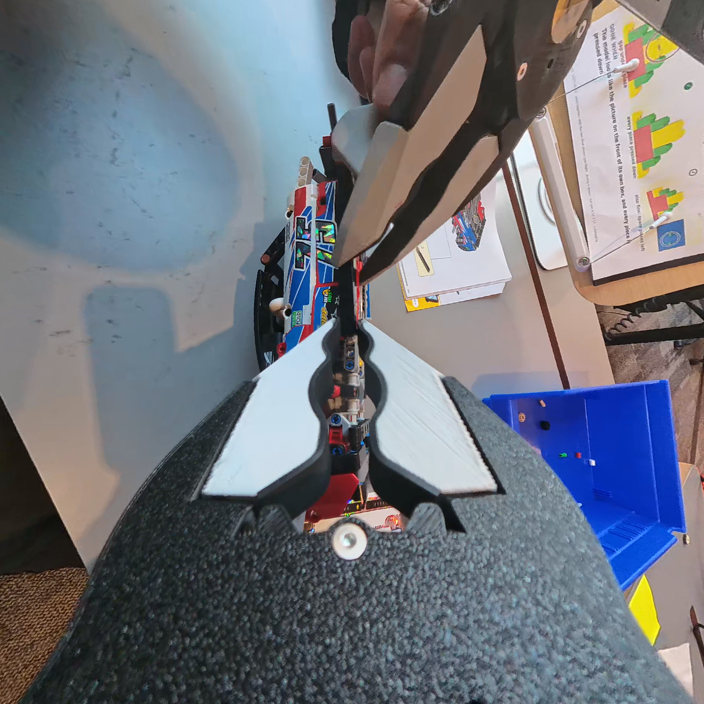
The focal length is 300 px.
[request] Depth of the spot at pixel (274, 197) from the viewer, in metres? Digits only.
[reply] 0.267
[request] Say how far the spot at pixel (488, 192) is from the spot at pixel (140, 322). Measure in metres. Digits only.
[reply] 0.433
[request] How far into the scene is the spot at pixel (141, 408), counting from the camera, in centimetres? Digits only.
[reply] 20.6
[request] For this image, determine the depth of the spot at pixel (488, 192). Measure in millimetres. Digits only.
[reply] 401
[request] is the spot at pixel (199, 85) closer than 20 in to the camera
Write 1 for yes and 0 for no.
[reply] 1
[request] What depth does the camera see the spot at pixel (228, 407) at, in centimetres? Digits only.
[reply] 8.5
